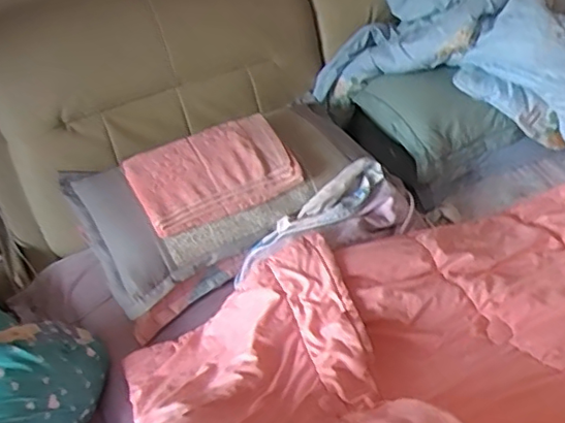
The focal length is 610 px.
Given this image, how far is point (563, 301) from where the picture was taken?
4.031 ft

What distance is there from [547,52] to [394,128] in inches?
16.20

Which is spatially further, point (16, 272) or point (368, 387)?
point (16, 272)

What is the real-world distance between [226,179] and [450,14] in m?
0.767

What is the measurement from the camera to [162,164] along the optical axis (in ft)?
4.424

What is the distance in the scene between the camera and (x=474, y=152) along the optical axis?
5.264ft

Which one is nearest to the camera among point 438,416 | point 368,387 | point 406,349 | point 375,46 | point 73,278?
point 438,416

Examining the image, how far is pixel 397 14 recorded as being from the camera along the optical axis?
173.7 centimetres

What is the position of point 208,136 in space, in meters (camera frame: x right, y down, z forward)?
(-0.168, -0.169, 1.367)

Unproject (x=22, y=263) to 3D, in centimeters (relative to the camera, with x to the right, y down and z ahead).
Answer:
(-69.7, 14.0, 162.0)

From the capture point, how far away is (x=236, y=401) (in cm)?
103.2

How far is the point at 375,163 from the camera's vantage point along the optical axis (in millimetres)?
1397

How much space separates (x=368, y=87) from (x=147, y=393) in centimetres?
101.6

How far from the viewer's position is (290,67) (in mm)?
1712

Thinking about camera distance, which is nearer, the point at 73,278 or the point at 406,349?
the point at 406,349

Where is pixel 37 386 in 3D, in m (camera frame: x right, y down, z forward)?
(-0.436, 0.312, 1.077)

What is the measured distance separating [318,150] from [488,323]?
54.7 centimetres

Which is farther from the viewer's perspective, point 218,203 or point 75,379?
point 218,203

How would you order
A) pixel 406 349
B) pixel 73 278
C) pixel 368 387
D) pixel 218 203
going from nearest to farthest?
pixel 368 387
pixel 406 349
pixel 218 203
pixel 73 278

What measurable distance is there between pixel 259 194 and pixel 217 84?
1.511 ft

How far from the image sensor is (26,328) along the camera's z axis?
1.232 m

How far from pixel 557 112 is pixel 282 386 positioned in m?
1.062

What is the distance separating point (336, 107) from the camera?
169.3 cm
